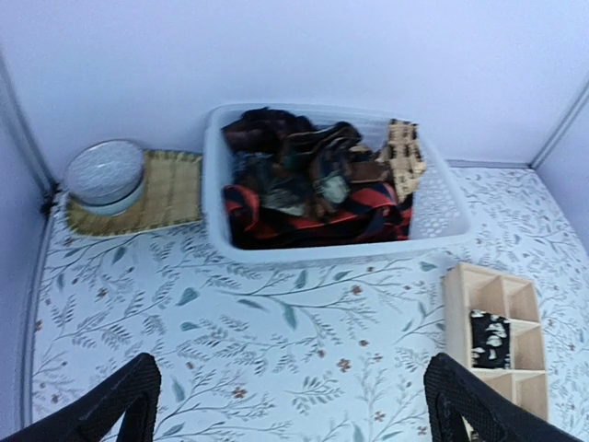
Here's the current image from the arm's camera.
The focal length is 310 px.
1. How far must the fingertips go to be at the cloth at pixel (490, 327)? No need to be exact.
14 inches
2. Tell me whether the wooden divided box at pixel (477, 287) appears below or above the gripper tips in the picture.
Above
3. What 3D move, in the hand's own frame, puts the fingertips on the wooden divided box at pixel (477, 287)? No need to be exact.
Right 11 inches, down 7 inches and forward 11 inches
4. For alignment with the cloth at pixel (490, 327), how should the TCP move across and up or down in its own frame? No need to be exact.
Right 10 inches and down 7 inches
